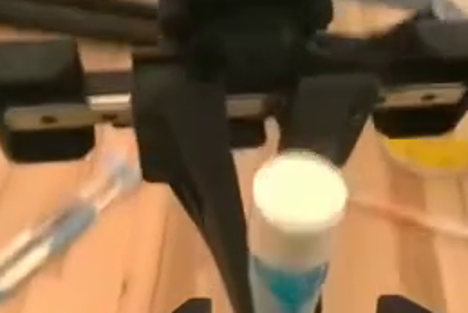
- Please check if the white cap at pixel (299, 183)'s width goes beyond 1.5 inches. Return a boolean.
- false
